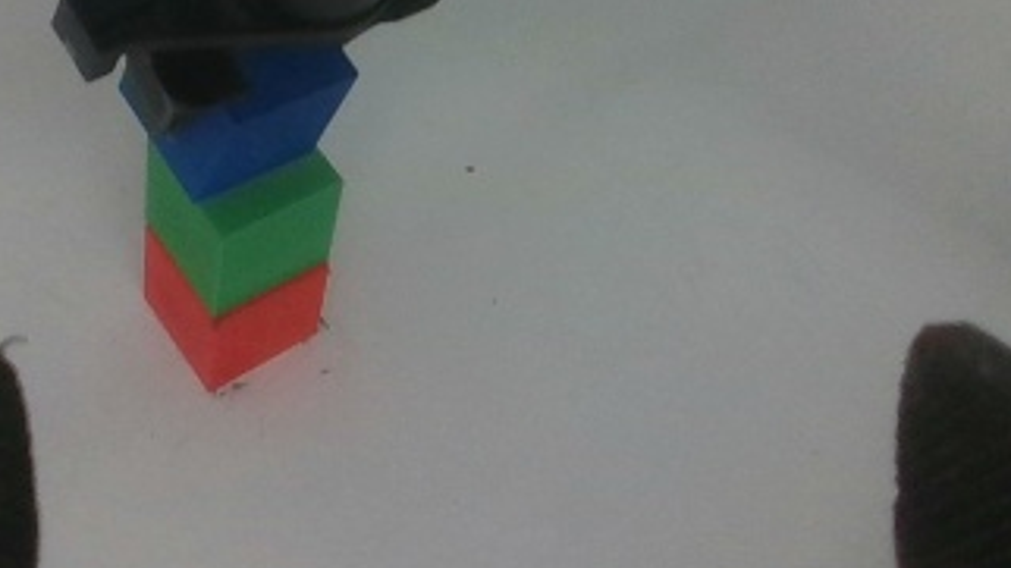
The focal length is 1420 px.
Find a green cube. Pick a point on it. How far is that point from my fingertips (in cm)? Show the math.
Where the fingertips would meet: at (477, 427), depth ≈ 11.9 cm
Green cube: at (246, 240), depth ≈ 47.7 cm
Forward = object depth - fingertip depth = 47.7 - 11.9 = 35.8 cm
Right of the fingertips ≈ -6.6 cm
Down from the fingertips ≈ 2.3 cm
Total distance = sqrt(forward^2 + right^2 + down^2) = sqrt(35.8^2 + (-6.6)^2 + 2.3^2) = 36.5 cm
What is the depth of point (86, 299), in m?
0.556
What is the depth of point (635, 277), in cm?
59.5
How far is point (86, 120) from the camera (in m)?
0.612
